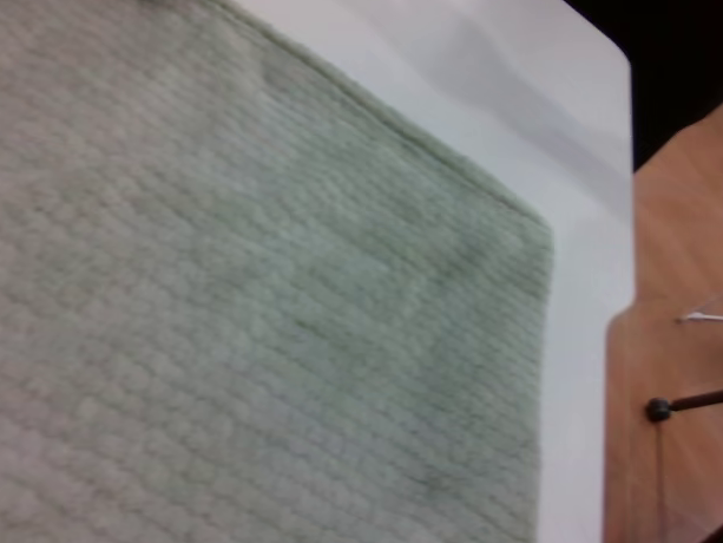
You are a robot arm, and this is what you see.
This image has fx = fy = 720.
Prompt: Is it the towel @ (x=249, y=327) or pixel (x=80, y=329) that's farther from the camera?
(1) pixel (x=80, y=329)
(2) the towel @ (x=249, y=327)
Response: 2

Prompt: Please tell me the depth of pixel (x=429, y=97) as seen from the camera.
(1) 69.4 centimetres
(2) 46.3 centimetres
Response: 2

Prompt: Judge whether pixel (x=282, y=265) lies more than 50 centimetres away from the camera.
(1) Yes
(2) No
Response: 2

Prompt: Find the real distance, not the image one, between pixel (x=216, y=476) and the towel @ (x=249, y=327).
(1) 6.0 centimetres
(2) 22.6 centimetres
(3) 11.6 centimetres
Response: 1

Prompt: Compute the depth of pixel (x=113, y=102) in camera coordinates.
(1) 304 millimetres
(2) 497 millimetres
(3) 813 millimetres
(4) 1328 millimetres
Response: 1

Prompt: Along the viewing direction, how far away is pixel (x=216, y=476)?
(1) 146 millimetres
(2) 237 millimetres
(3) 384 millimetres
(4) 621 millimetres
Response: 2

